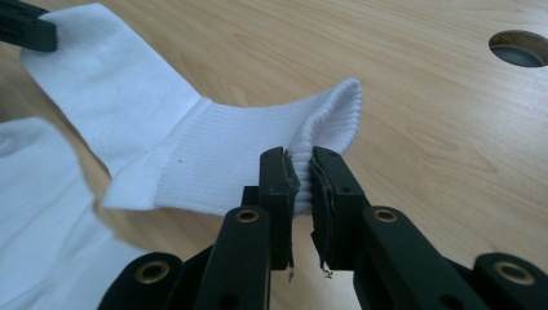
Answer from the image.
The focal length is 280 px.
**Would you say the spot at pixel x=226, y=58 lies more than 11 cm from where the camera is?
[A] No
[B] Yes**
[B] Yes

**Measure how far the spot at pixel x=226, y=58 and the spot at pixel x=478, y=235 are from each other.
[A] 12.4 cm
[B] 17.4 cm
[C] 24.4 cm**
[C] 24.4 cm

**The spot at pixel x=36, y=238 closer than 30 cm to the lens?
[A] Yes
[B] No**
[A] Yes

